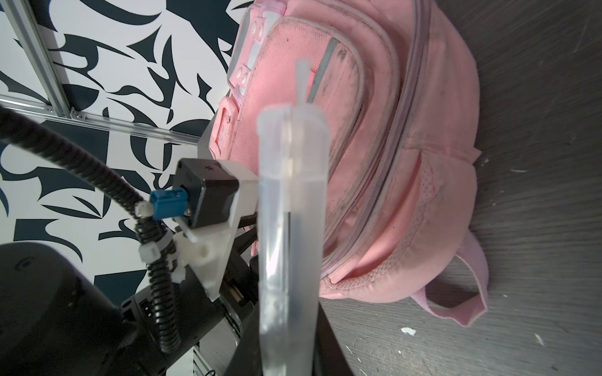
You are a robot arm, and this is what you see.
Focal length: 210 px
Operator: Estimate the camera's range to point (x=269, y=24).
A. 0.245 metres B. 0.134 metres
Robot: A
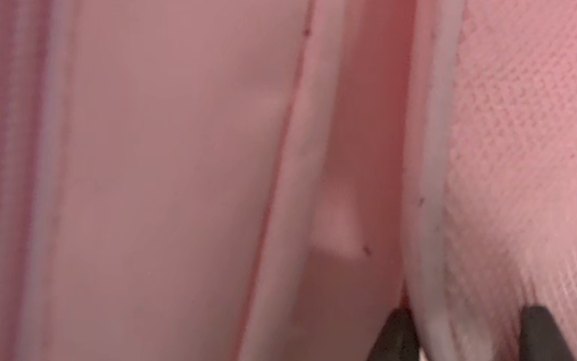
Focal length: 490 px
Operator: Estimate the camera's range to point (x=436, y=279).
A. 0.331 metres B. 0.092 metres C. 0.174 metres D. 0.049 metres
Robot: B
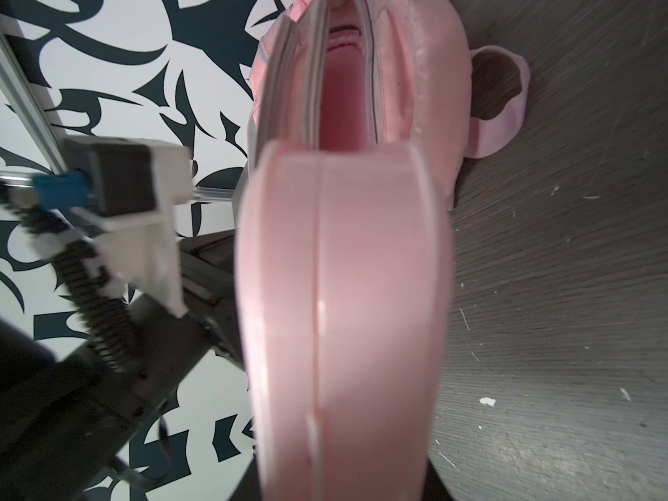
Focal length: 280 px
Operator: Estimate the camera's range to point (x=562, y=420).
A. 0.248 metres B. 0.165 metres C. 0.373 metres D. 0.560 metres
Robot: B
